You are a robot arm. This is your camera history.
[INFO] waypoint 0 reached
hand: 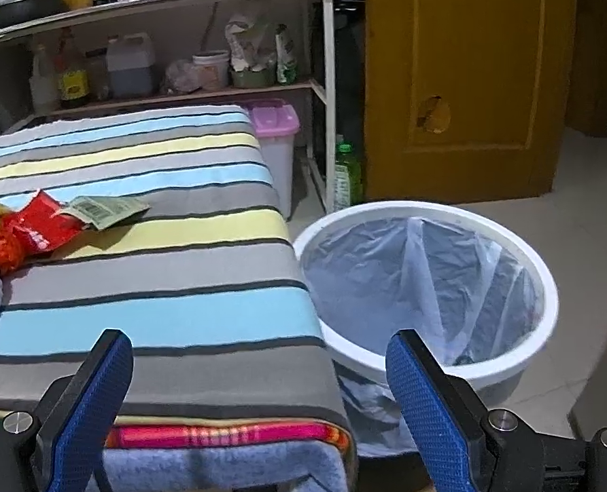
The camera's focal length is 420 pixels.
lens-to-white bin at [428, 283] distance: 18 inches
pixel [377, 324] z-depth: 19 inches
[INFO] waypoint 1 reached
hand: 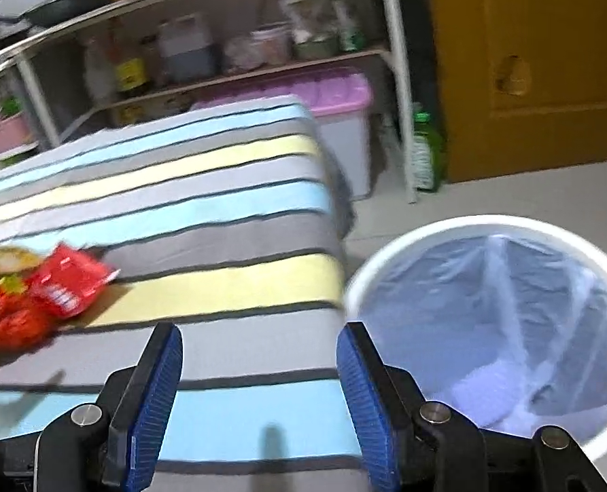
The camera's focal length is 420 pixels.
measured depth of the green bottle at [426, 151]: 44 inches
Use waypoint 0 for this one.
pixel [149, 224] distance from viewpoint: 13 inches
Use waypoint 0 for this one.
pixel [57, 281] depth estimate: 10 inches
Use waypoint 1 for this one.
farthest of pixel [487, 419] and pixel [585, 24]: pixel [585, 24]
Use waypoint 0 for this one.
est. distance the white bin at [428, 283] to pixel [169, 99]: 43 inches
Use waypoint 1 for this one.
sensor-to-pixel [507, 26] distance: 36 inches
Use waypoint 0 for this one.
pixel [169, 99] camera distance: 48 inches
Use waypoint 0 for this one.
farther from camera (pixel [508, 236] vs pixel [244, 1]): pixel [244, 1]
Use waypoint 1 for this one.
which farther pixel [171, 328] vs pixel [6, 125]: pixel [6, 125]
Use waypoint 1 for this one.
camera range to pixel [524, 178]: 47 inches
